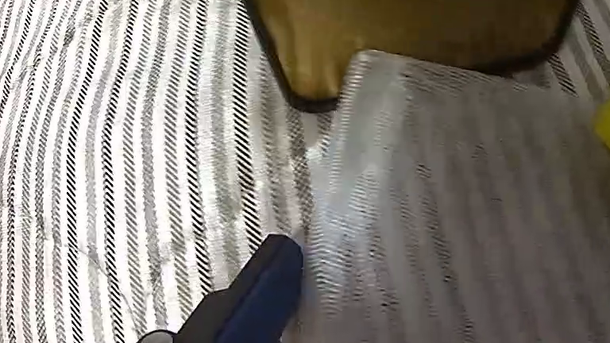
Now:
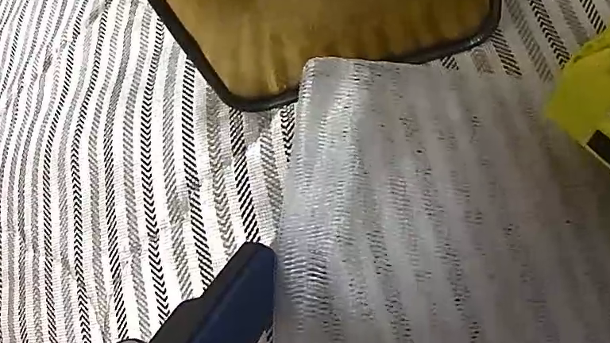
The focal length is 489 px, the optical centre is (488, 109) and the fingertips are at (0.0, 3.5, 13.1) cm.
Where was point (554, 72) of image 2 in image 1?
[605, 94]
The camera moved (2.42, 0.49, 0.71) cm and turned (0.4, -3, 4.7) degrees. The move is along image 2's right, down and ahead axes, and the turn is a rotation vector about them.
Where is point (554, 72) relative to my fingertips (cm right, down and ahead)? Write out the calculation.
In image 1: (605, 94)
Lens distortion: small
With the camera's turn undone = (605, 94) rotated by (-0.4, 3, -4.7) degrees = (631, 87)
Parallax in x = 631 - 554 = 77 px
Pixels from centre = 631 - 488 = 143 px
Depth = (focal length * move right - pixels from centre * move ahead) / parallax = (489 * 2.42 - 143 * 0.71) / 77 = (1183.38 - 101.53) / 77 = 1081.85 / 77 = 14.0 cm
Right of the camera = (x - centre x) * depth / focal length = (554 - 488) * 14.0 / 489 = 1.9 cm
Down from the camera = (y - centre y) * depth / focal length = (72 - 109) * 14.0 / 489 = -1.1 cm
From the fingertips = (right, down, depth) - fingertips = (1.9, -1.1, 14.0) - (0.0, 3.5, 13.1) = (1.9, -4.6, 0.9) cm
Between the fingers? no
